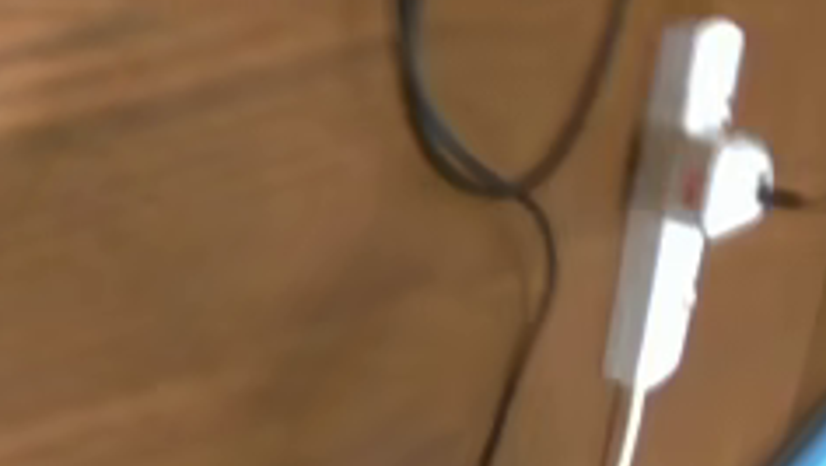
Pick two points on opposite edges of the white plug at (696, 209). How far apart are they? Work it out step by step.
Real span ≈ 20.7 cm
Edge pixels: (667, 377), (730, 21)
Apparent span = √((730 - 667)² + (377 - 21)²) = 362 px
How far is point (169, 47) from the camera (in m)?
0.34
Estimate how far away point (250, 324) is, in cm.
40.4
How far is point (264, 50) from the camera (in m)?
0.38
